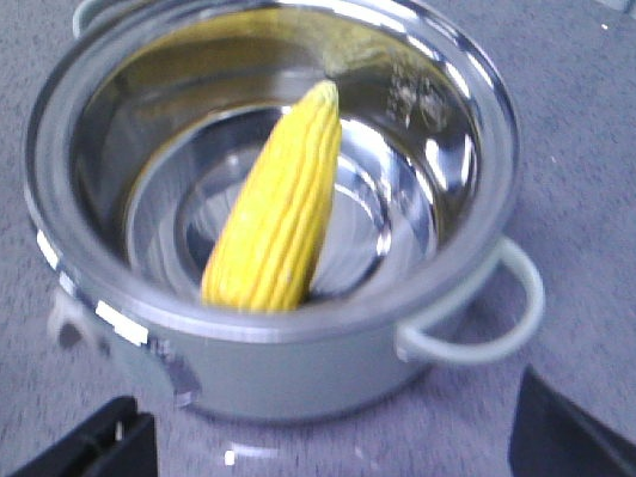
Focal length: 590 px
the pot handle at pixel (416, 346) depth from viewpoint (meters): 0.243
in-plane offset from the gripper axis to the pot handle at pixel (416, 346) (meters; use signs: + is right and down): +0.036, +0.043
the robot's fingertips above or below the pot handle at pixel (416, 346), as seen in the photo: below
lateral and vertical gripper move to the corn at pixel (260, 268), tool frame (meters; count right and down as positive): -0.034, +0.029
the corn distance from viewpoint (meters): 0.292
